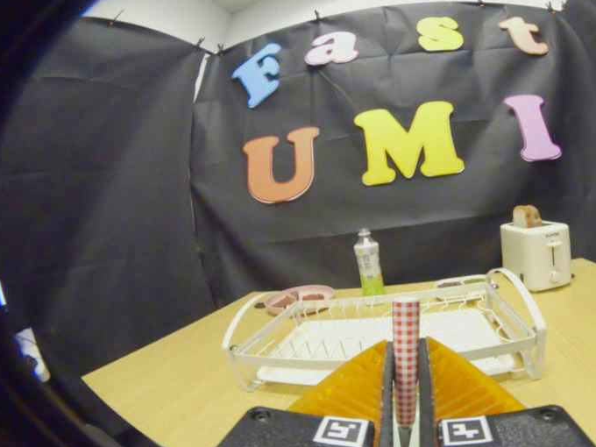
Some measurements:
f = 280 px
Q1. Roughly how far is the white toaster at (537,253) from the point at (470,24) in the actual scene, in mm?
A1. 1180 millimetres

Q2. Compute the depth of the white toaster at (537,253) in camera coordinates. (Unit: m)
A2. 0.438 metres

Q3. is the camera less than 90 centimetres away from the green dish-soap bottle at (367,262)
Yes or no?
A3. Yes

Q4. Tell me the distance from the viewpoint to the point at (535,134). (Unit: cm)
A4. 67.4 centimetres

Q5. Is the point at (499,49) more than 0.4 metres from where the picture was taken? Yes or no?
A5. Yes

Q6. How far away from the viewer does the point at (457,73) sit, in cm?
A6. 80.7 centimetres

